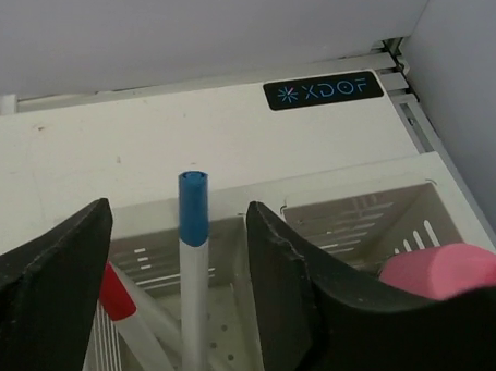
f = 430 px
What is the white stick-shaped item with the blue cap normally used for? Writing or drawing
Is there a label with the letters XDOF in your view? Yes, a black label reading XDOF is on the pale surface.
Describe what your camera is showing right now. Two black gripper fingers are on either side of a white marker with a blue cap, above pale slotted baskets holding a red-capped marker, with a pink object at the right and a black XDOF label behind.
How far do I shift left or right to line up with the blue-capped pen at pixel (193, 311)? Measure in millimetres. Measured sideways from the fingers, the position of the blue-capped pen at pixel (193, 311) is 5 millimeters right.
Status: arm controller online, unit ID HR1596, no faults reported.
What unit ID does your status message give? HR1596
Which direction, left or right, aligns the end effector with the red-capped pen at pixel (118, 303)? The lateral correction needed for the red-capped pen at pixel (118, 303) is to the left.
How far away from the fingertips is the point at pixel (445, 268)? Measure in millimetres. Measured from the fingertips, the point at pixel (445, 268) is 102 millimeters away.
